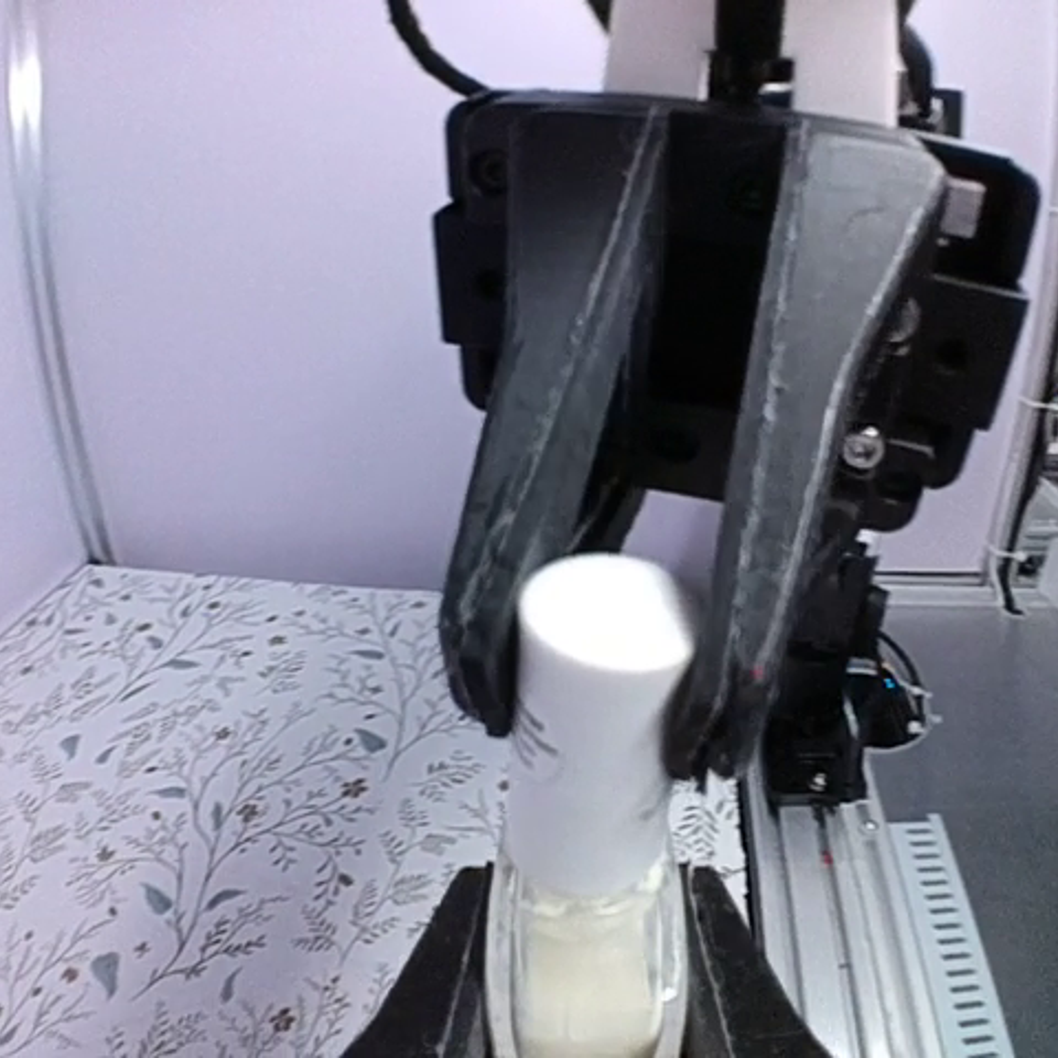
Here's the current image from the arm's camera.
A gripper closing on the white cap at (x=602, y=618) needs an opening of about 0.013 meters.
